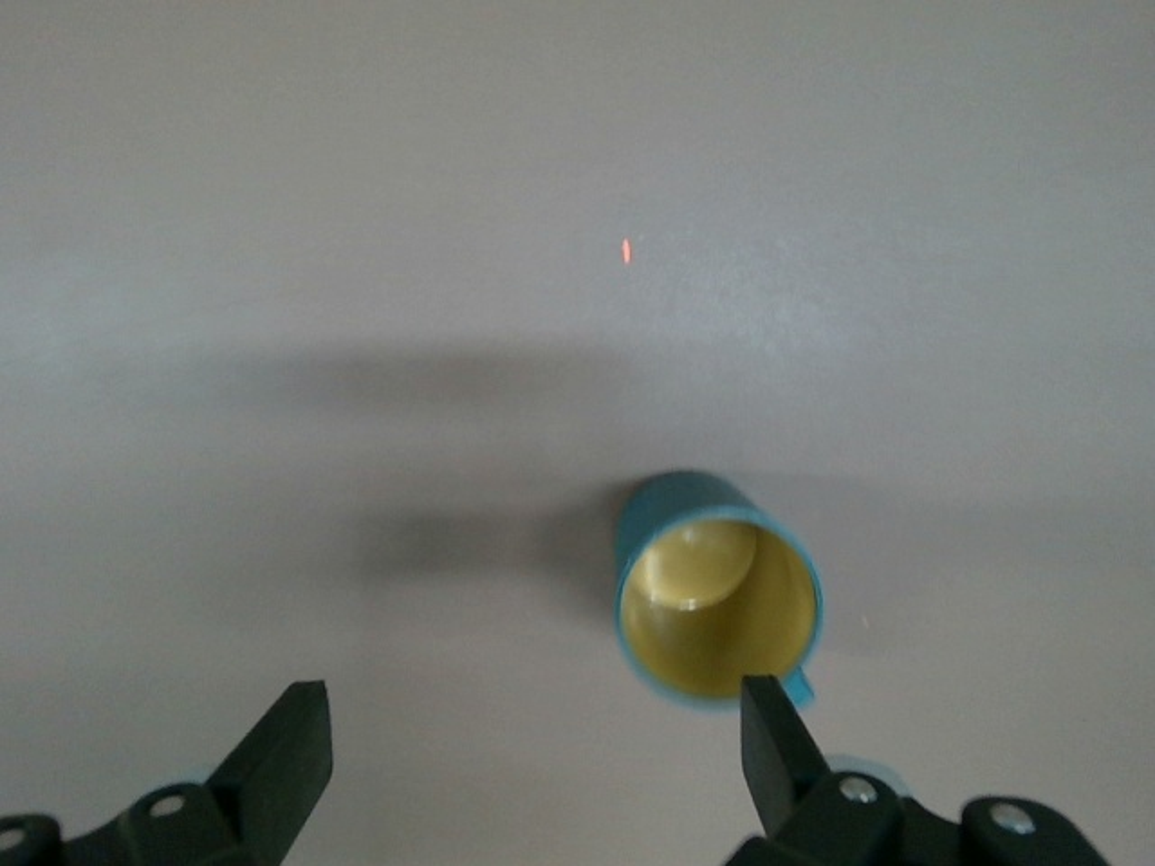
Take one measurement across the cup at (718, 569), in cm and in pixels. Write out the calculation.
Actual size ≈ 10.4 cm
Endpoints: (716, 704), (721, 479)
Apparent size = sqrt((721 - 716)^2 + (704 - 479)^2) = 225 px
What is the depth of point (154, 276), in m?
0.35
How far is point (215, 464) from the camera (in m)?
0.37
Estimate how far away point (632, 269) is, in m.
0.35
